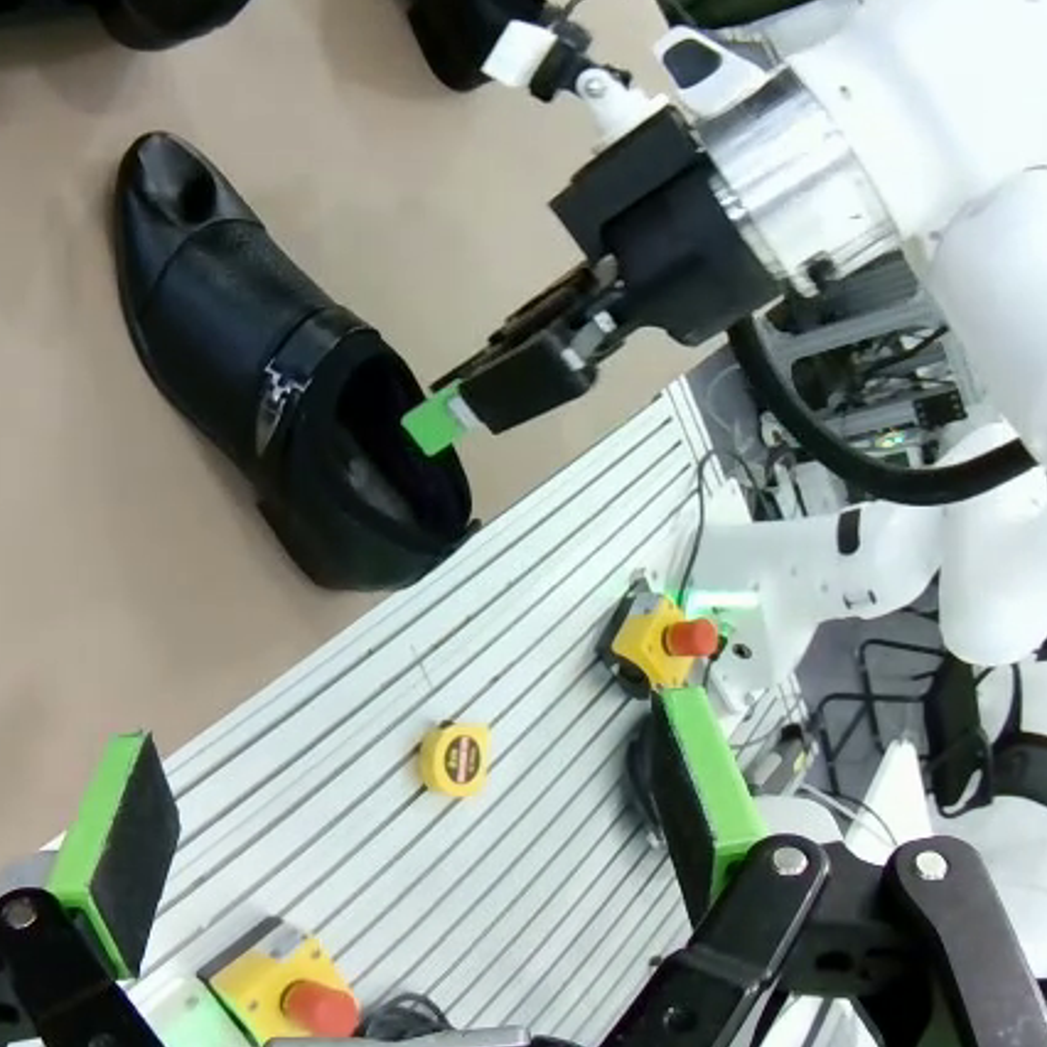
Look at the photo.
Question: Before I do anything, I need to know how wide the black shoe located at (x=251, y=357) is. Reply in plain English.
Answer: That'd be about 0.099 m.

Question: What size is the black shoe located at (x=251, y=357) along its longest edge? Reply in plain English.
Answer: It's 0.264 m long.

